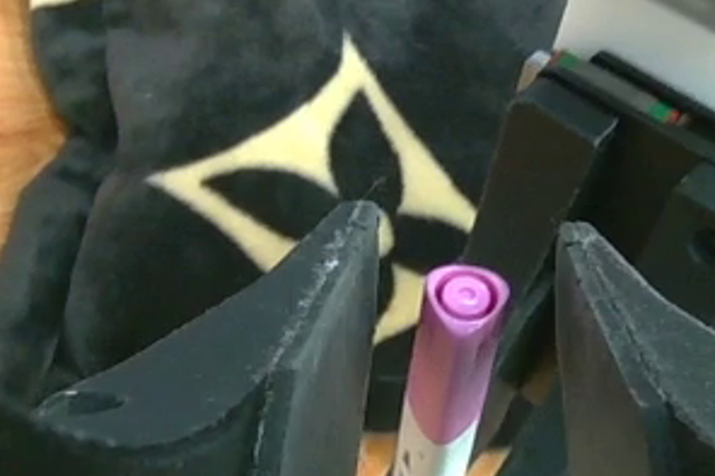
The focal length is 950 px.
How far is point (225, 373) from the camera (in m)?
0.08
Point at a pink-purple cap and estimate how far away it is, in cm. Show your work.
Pixel: (462, 298)
Edges: (413, 346), (491, 361)
Size in pixels = sqrt((491 - 413)^2 + (361 - 346)^2) = 79 px
Actual size ≈ 1.2 cm
Distance = focal length * actual size / size in pixels = 950 * 1.2 / 79 = 14.4 cm
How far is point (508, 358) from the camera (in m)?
0.20
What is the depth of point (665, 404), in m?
0.08
